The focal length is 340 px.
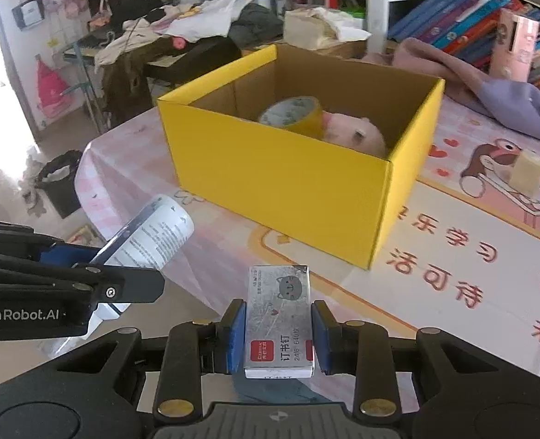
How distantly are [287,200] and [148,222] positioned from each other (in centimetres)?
14.3

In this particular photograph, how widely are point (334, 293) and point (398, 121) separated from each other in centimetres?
24.2

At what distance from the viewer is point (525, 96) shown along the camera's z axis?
44.6cm

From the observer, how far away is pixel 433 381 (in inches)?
2.43

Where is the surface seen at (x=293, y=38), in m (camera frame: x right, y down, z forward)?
(0.045, -0.358, 0.616)

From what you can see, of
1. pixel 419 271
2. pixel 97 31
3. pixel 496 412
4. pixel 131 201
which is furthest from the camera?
pixel 97 31

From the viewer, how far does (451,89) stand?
21.74 inches

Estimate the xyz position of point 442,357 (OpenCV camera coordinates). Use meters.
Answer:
(0.039, 0.031, 0.066)

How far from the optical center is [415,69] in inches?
21.85

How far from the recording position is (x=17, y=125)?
2.119m

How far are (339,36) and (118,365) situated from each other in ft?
1.971

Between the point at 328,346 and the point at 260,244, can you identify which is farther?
the point at 260,244

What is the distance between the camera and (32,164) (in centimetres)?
195.0

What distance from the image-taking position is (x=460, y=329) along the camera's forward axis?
0.799ft

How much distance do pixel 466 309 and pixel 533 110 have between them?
43.0cm

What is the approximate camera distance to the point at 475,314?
25.2 centimetres

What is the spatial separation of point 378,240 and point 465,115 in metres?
0.400

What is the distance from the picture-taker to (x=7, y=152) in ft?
7.007

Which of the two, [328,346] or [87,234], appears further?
[87,234]

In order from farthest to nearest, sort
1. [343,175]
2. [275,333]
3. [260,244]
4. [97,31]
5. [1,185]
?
[1,185] → [97,31] → [260,244] → [343,175] → [275,333]

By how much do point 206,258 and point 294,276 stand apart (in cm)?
22.9

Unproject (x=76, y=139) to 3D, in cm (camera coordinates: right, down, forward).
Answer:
(-131.6, -54.9, 203.0)

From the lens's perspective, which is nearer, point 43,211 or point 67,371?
point 67,371
